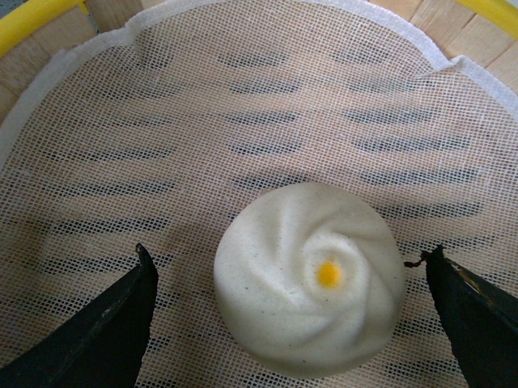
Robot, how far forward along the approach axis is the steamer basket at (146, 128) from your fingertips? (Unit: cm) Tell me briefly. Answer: Looks like 4.3 centimeters.
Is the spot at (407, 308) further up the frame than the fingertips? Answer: No.
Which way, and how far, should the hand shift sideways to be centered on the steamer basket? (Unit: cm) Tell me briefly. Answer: About 5.1 centimeters to the left.
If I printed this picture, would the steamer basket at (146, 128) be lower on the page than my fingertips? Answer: No.
